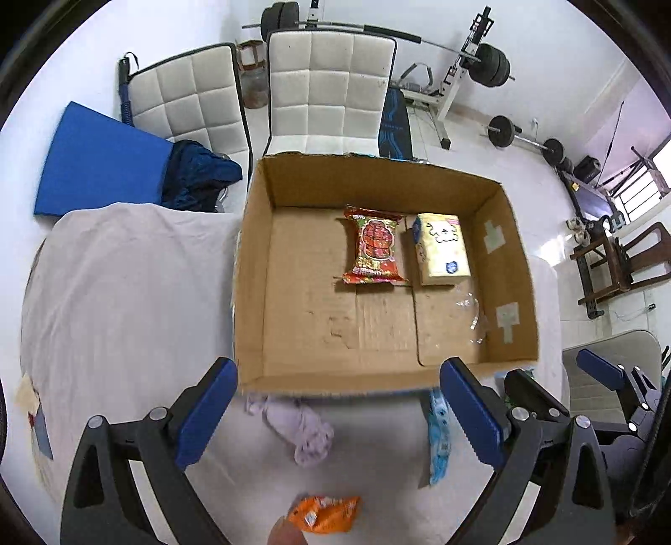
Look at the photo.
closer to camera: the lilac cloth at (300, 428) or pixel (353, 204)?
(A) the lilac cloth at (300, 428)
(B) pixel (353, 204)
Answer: A
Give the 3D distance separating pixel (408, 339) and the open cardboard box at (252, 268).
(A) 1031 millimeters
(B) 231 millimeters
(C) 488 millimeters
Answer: B
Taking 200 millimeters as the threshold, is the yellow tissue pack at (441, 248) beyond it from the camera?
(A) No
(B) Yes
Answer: B
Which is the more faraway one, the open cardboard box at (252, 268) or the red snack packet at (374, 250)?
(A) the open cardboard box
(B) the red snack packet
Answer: B
